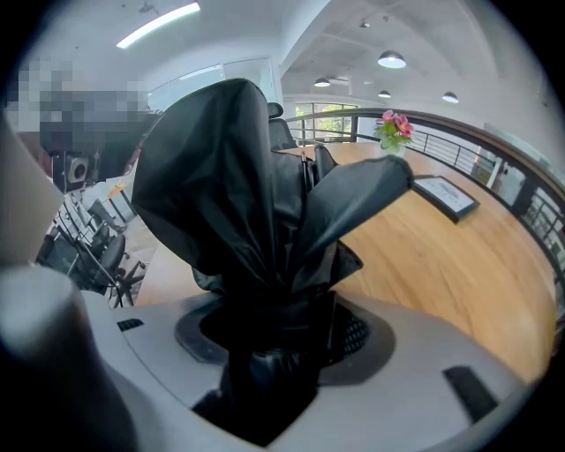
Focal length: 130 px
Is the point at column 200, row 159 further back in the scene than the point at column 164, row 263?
No.

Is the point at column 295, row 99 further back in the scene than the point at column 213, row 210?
Yes.

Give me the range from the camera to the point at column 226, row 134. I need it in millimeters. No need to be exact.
64

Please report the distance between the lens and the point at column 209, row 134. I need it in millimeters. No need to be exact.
60

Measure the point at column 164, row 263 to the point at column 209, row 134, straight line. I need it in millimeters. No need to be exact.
190

